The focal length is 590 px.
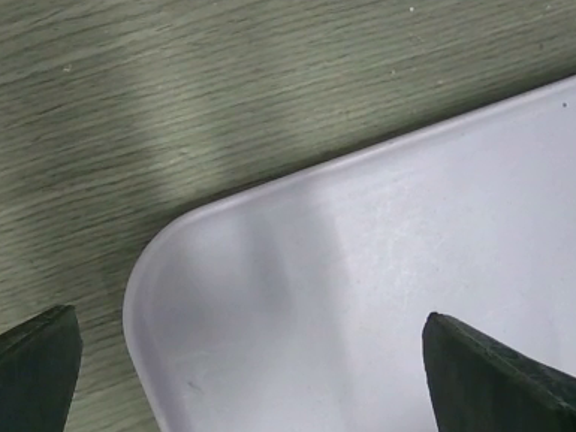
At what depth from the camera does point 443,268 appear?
21.3 centimetres

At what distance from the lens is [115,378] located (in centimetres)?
18.4

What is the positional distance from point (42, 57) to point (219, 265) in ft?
0.266

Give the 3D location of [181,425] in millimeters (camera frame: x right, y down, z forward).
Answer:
(-36, 70, 190)

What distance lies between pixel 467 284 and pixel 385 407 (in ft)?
0.178

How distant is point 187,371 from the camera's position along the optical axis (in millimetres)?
189

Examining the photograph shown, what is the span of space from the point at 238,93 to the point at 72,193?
2.36 inches

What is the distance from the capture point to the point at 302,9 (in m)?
0.190

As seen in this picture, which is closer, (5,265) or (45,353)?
(45,353)

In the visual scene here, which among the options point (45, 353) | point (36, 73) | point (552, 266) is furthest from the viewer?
point (552, 266)

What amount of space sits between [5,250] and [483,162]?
16.3 cm

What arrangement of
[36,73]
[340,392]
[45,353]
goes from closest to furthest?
1. [45,353]
2. [36,73]
3. [340,392]

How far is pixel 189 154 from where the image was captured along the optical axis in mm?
184

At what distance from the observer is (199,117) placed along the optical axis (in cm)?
18.4

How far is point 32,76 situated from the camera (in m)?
0.168

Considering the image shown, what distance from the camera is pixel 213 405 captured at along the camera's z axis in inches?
7.60

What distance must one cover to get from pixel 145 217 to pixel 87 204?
0.71 inches

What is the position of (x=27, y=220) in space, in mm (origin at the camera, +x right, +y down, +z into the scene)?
(-78, 1, 171)

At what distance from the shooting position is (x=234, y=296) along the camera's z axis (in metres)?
0.191

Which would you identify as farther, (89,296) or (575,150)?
(575,150)

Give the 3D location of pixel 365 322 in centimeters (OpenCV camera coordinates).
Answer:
(2.7, 3.8, 20.7)

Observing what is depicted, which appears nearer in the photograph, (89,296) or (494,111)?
(89,296)

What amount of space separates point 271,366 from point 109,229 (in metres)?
0.071
